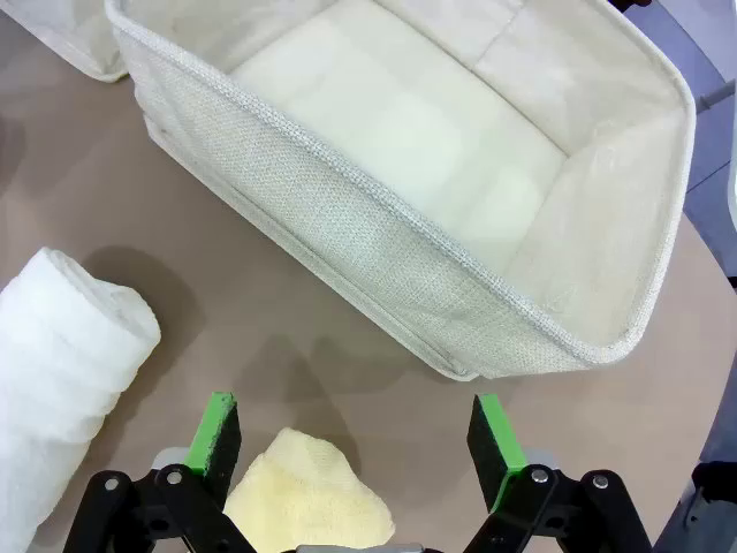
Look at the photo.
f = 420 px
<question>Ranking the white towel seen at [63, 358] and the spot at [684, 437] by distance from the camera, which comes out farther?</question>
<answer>the spot at [684, 437]</answer>
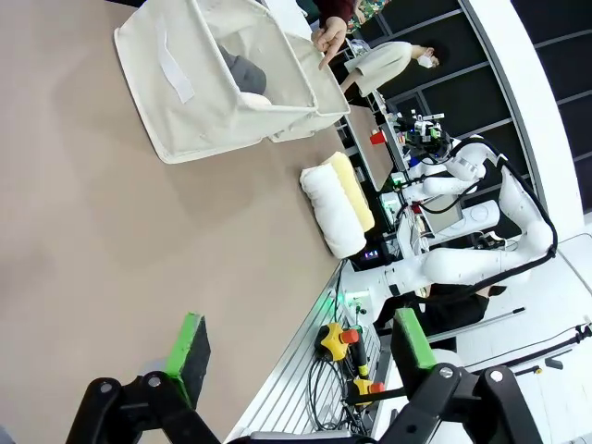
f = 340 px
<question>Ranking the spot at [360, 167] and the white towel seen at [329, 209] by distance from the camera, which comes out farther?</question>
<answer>the spot at [360, 167]</answer>
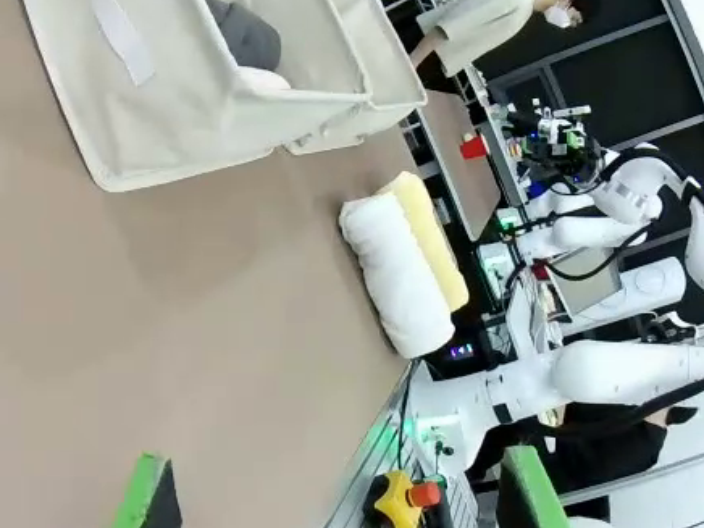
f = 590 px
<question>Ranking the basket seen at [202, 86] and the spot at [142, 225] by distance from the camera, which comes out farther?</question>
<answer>the spot at [142, 225]</answer>
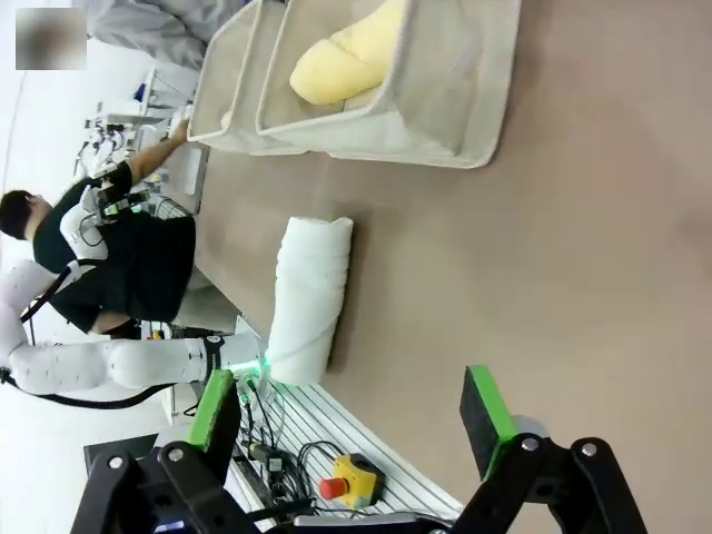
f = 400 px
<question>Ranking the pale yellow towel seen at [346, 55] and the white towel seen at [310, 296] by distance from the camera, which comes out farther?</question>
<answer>the white towel</answer>
